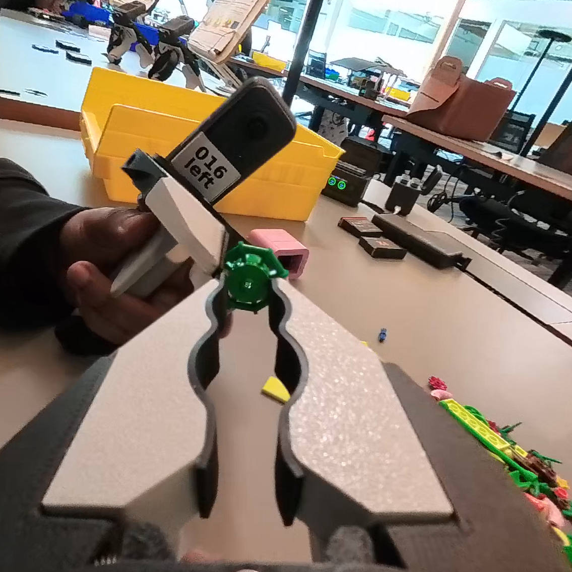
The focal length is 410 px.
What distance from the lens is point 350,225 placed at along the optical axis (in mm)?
596

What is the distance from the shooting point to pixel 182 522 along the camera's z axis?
0.228 ft

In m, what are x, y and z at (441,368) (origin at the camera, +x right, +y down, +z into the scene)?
(0.133, 0.075, 0.364)

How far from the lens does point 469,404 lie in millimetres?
330

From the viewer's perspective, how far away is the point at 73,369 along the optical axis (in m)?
0.230

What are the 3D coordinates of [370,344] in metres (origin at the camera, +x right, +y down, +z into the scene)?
(0.072, 0.054, 0.360)

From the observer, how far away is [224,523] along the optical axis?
181 mm

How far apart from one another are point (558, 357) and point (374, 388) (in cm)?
46.0

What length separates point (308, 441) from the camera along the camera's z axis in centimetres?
7.3

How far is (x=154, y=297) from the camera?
23.1 cm

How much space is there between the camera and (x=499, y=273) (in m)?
0.647

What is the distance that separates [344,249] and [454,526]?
19.07 inches

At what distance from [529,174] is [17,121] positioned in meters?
1.786

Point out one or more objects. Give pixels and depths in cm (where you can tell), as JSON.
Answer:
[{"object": "pink block", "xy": [281, 257]}, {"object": "yellow bin", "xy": [132, 126], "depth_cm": 40.4}]
